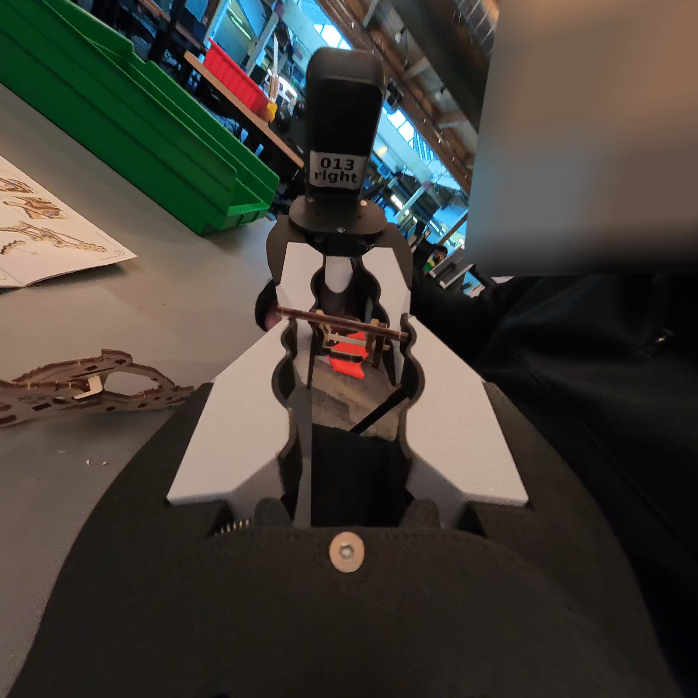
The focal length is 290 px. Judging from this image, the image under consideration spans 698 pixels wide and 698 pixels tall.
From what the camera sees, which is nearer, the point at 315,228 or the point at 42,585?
the point at 42,585

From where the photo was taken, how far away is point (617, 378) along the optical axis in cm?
18.6

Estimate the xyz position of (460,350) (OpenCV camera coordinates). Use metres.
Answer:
(0.150, 0.003, 0.393)

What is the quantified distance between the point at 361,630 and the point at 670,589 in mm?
175

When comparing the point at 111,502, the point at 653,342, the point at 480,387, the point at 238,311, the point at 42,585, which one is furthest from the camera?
the point at 238,311

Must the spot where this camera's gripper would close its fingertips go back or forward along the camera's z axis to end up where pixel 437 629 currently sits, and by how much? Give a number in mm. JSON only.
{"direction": "back", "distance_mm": 111}

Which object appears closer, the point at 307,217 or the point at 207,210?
the point at 307,217

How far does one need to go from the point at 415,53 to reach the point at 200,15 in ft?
10.788

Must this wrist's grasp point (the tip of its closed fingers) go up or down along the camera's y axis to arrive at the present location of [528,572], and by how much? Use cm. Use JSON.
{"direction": "down", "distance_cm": 5.1}

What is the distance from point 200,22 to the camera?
14.218 feet

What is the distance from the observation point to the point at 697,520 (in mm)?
129

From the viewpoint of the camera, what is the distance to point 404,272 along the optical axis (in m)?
0.193

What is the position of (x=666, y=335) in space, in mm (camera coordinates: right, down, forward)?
(195, -8, 180)

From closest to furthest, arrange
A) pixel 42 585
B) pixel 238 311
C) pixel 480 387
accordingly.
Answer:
pixel 480 387 < pixel 42 585 < pixel 238 311

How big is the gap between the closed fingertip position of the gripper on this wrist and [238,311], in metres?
0.227

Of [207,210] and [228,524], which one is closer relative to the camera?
[228,524]

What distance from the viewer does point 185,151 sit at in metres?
0.340

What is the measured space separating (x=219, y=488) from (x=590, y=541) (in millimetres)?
73

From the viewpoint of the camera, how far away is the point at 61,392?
0.129 m

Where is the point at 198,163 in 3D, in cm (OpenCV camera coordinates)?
(-17.8, -21.9, 34.6)

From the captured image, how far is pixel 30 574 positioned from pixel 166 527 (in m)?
0.118

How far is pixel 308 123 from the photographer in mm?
177

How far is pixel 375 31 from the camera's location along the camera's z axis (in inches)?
193.08

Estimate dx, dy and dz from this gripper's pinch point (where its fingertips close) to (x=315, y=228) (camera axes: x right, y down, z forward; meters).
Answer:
(-0.023, -0.067, 0.049)

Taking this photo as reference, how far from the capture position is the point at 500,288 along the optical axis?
379mm

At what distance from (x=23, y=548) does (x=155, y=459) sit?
11.1 centimetres

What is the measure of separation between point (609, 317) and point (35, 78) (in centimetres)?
60.5
